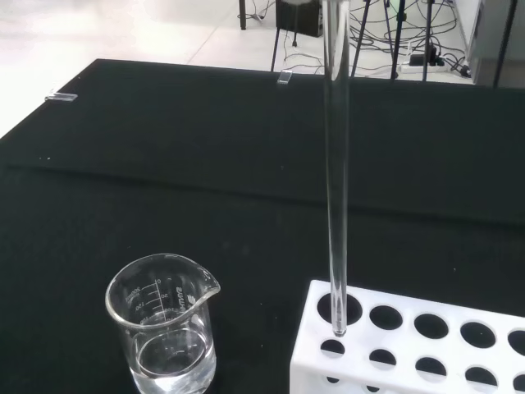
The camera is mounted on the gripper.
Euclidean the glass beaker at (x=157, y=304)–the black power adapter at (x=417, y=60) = 92 inches
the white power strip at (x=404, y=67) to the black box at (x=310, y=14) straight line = 25 inches
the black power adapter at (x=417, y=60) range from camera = 97 inches
